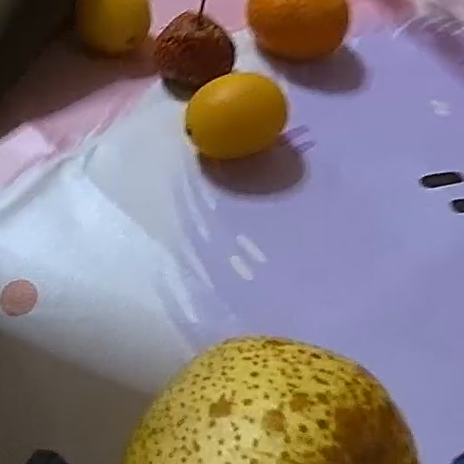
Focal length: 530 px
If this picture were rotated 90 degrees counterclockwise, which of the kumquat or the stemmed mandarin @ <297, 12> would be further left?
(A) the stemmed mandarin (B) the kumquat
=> (A)
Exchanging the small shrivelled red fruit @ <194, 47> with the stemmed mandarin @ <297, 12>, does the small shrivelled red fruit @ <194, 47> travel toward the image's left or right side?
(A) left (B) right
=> (B)
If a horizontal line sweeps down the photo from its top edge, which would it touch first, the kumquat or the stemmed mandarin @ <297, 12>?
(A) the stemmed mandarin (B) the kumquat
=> (A)
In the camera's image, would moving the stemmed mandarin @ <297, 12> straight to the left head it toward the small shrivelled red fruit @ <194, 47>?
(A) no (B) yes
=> (B)
